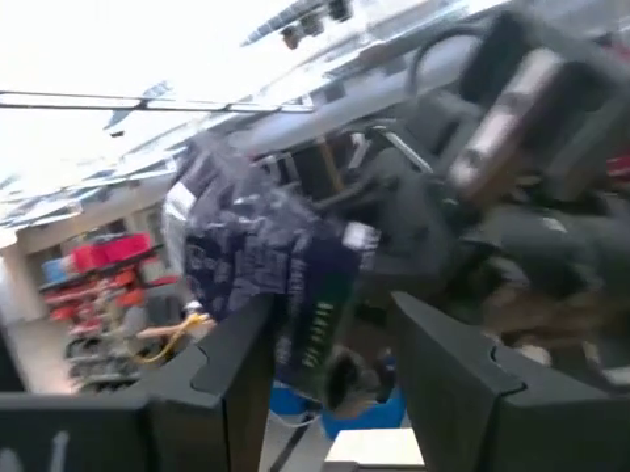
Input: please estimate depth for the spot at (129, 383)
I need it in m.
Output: approx. 2.80 m
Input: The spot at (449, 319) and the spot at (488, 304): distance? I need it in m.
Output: approx. 0.08 m
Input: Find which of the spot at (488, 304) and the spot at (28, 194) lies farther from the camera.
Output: the spot at (28, 194)
